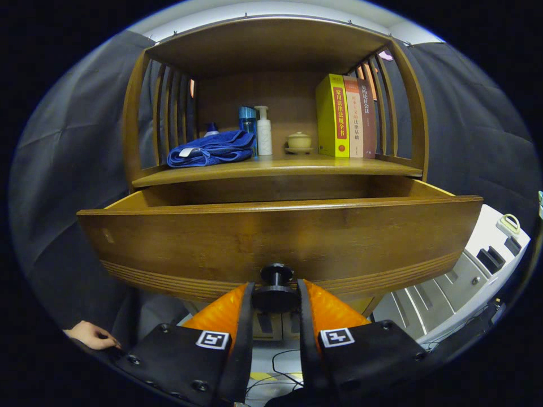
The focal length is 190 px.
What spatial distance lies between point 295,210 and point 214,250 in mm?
86

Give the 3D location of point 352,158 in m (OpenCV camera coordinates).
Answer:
(0.200, -0.131, 0.421)

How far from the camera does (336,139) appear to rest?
43.6cm

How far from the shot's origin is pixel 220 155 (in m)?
0.377

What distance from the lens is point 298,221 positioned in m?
0.150

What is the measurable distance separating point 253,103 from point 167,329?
69.2 cm

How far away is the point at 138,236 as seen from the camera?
16.1 cm

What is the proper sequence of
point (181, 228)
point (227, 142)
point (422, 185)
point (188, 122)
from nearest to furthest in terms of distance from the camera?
point (181, 228) → point (422, 185) → point (227, 142) → point (188, 122)

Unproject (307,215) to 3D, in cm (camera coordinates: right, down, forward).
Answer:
(2.9, 1.1, 14.8)

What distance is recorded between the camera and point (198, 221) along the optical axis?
15.2cm

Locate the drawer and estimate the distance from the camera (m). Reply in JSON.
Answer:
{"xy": [276, 239], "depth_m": 0.155}

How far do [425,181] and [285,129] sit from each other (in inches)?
18.87

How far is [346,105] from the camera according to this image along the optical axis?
0.401m

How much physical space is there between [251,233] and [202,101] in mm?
658

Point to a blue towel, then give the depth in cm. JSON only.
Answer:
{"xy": [209, 150], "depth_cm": 35.8}

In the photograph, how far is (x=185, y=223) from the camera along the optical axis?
0.153 m

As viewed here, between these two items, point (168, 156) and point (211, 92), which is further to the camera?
point (211, 92)

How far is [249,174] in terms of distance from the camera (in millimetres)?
280

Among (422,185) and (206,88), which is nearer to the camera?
(422,185)
